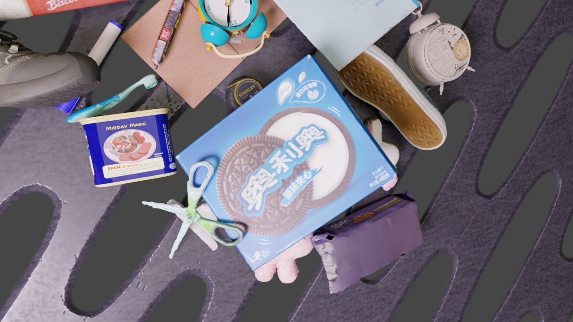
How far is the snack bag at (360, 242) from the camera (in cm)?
66.0
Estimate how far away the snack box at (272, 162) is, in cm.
56.8
